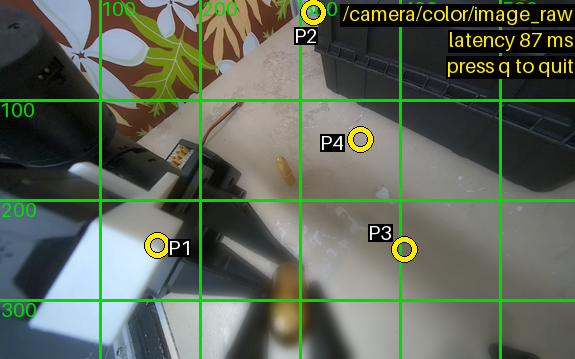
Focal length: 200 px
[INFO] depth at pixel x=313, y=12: 68.2 cm.
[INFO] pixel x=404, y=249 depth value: 28.2 cm.
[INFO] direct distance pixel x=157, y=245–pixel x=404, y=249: 31.0 cm.
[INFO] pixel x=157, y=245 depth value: 6.1 cm.
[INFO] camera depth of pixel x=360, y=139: 38.4 cm.
